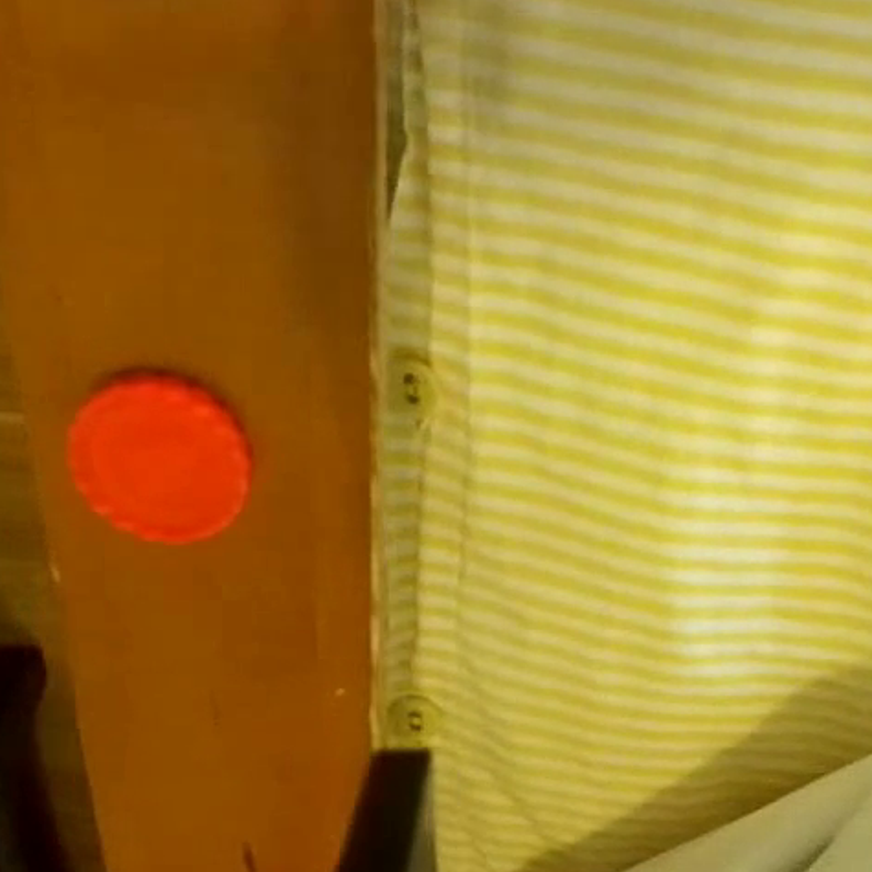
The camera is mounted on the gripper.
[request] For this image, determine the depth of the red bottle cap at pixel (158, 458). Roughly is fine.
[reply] About 10in
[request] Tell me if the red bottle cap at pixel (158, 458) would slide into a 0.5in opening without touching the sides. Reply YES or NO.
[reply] NO
